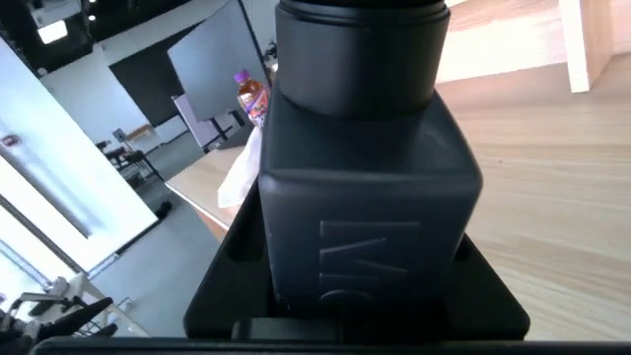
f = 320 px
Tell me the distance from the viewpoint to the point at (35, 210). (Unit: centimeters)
297.3 centimeters.
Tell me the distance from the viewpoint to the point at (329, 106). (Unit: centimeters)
6.1 centimeters.
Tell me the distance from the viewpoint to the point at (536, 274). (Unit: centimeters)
25.1 centimeters.
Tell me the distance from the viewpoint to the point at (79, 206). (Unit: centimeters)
317.7 centimeters.
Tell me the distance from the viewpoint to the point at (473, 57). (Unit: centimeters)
61.4 centimeters.
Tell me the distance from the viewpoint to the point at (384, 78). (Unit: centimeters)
5.7 centimeters.
